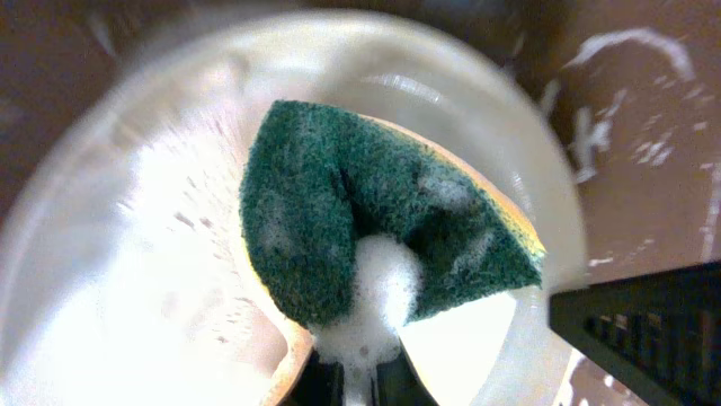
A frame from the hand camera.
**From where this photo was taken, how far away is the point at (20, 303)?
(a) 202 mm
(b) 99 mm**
(b) 99 mm

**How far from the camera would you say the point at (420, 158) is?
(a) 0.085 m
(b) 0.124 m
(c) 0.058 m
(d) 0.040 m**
(a) 0.085 m

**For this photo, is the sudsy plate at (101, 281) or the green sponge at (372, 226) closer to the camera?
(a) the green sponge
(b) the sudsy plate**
(a) the green sponge

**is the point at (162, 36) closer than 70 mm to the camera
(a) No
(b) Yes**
(a) No

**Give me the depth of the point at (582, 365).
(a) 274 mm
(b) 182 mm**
(b) 182 mm

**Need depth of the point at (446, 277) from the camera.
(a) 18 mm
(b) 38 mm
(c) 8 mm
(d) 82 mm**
(d) 82 mm

